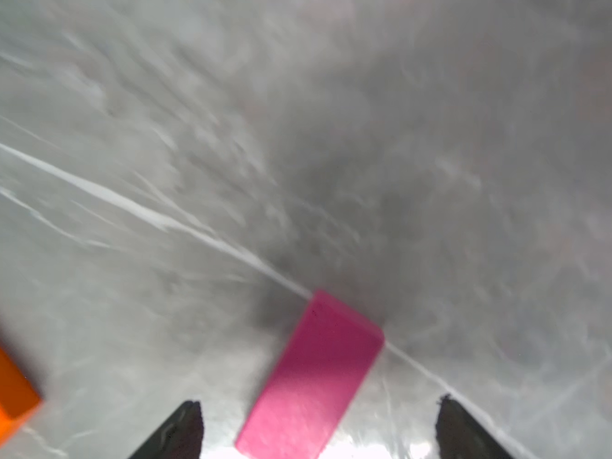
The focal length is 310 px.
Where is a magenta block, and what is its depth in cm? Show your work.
Pixel: (334, 345)
Opposite edges: (274, 370), (345, 410)
Size in pixels = sqrt((345 - 274)^2 + (410 - 370)^2) = 81 px
True size ≈ 2.7 cm
Depth = focal length * true size / size in pixels = 310 * 2.7 / 81 = 10.3 cm
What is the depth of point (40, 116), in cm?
13.0
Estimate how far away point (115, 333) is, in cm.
13.0
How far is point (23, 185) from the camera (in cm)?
13.2
